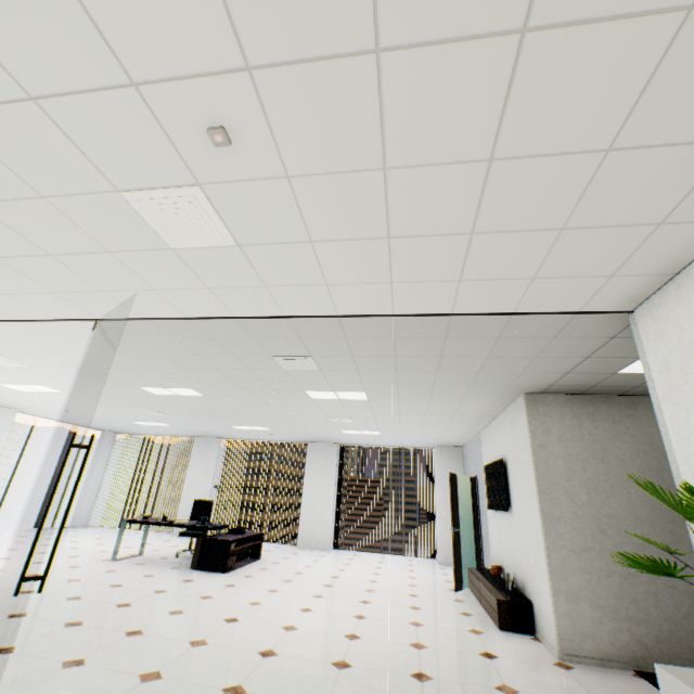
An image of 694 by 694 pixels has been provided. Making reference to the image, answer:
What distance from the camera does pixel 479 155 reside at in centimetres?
162

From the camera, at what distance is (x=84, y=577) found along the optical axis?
5.62m

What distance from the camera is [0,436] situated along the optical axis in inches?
347

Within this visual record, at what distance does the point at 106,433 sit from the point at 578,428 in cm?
1364

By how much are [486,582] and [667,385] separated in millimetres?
4751

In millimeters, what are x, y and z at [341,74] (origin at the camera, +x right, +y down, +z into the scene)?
(-23, -1058, 1347)

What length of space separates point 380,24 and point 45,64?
52.4 inches

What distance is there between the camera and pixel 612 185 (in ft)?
5.66

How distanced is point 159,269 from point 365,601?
5602mm

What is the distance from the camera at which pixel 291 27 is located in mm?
1221

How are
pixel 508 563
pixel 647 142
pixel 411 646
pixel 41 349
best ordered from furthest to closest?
pixel 508 563 > pixel 41 349 > pixel 411 646 > pixel 647 142

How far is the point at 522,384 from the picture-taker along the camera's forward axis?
15.1 feet

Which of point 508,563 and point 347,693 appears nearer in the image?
point 347,693

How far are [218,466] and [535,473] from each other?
10.00 meters

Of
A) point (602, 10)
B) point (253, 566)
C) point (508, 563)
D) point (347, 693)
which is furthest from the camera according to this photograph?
point (253, 566)

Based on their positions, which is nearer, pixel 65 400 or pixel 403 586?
pixel 403 586

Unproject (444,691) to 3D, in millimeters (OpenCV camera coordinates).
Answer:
(840, 2980, 3004)

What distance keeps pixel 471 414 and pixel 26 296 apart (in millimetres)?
6361

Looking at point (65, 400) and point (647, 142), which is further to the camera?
point (65, 400)

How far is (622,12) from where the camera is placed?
1127 millimetres

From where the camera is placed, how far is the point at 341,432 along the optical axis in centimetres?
909

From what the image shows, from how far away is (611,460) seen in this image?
14.7 feet

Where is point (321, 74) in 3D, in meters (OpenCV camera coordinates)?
(-0.10, -1.06, 1.35)
